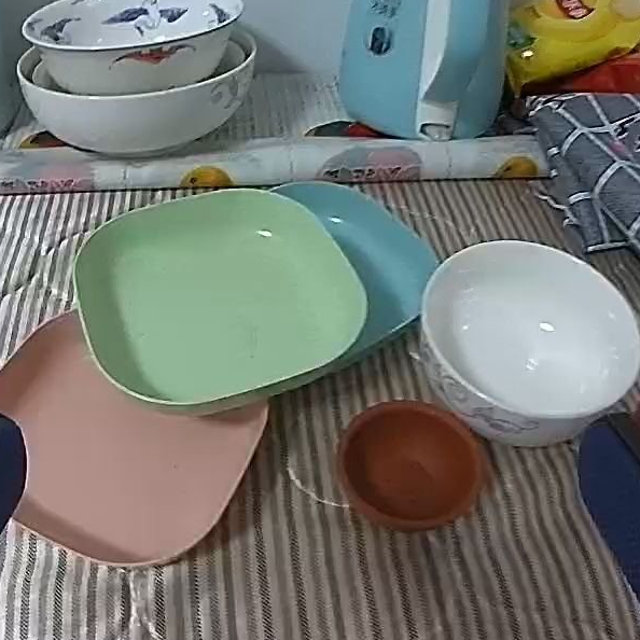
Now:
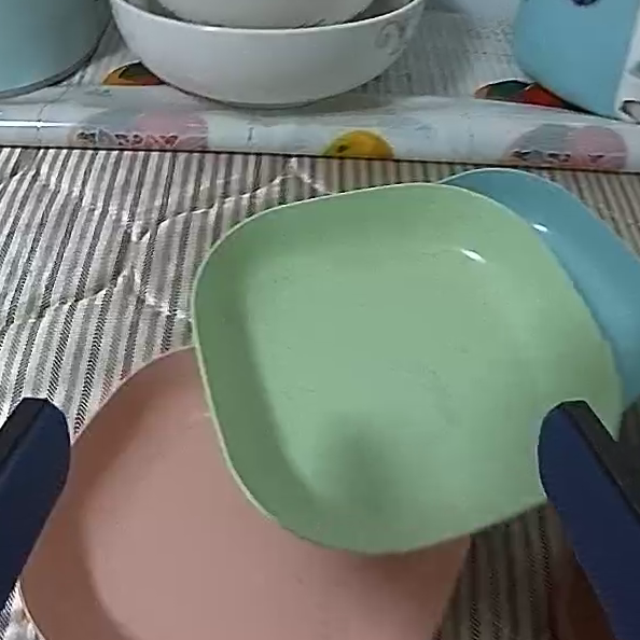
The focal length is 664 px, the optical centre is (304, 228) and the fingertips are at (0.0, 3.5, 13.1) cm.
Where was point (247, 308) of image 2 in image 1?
[112, 283]
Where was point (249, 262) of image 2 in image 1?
[110, 252]
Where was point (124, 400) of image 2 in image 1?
[31, 349]
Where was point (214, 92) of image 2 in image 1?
[100, 146]
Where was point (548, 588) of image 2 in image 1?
[344, 465]
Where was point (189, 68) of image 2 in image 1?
[80, 130]
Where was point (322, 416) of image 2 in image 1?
[164, 344]
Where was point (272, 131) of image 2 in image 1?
[141, 171]
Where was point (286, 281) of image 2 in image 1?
[138, 263]
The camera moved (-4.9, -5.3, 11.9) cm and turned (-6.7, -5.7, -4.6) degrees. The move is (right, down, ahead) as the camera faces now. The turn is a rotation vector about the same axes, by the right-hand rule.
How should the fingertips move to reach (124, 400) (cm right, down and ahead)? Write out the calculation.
Match in image 1: (31, 349)
Lens distortion: noticeable, but triangulation still works here
With the camera's turn undone = (31, 349) rotated by (6.7, 5.7, 4.6) degrees = (103, 249)
Shift in y = 249 - 400 = -151 px
Pixels from centre = 249 - 228 = 21 px
Depth = (focal length × move down - pixels from centre × move ahead) / shift = (664 × (-5.3) - 21 × 11.9) / (-151) = (-3519.2 - 249.9) / (-151) = -3769.1 / (-151) = 25.0 cm
Right of the camera ≈ -7.1 cm
Down from the camera ≈ 6.8 cm
From the fingertips = (right, down, depth) - fingertips = (-7.1, 6.8, 25.0) - (0.0, 3.5, 13.1) = (-7.1, 3.3, 11.9) cm
Is that point where the fingertips would close? no
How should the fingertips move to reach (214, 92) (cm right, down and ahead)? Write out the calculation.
Match in image 1: (100, 146)
Lens distortion: too large to triangulate
Estimated depth ≈ 35.5 cm
Right of the camera ≈ -4.9 cm
Down from the camera ≈ -7.5 cm
From the fingertips = (right, down, depth) - fingertips = (-4.9, -7.5, 35.5) - (0.0, 3.5, 13.1) = (-4.9, -11.0, 22.4) cm
Is that point where the fingertips would close? no
